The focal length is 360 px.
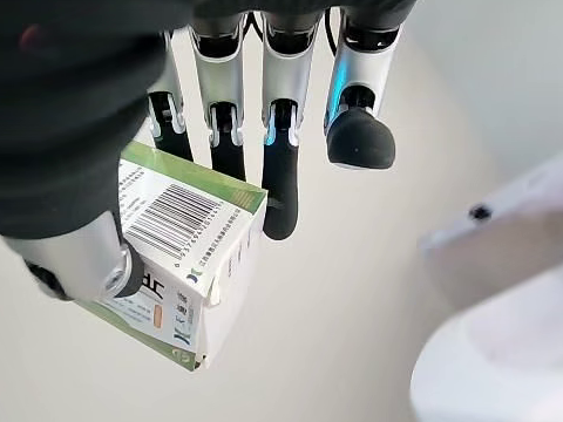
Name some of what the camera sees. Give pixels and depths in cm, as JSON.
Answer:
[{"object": "medicine box", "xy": [177, 265], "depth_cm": 9.4}]

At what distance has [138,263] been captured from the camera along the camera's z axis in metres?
0.09

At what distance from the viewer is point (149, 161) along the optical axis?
11.7 cm

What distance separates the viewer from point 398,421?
642 mm

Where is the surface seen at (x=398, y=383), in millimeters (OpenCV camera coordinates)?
(211, 315, 667)

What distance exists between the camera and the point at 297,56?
0.11 m

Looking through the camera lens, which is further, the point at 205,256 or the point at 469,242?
the point at 469,242

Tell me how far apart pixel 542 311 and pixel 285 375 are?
398 mm

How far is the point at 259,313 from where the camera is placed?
651 millimetres

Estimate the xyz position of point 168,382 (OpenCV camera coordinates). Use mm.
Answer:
(-183, 279, 575)

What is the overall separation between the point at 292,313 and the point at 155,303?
591 mm

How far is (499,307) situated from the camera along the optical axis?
0.52 metres

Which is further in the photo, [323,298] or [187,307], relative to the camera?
[323,298]

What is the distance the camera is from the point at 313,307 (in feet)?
2.23

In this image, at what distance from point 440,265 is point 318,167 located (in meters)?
0.33

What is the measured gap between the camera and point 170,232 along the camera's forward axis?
0.10 metres

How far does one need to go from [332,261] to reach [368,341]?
0.16 metres
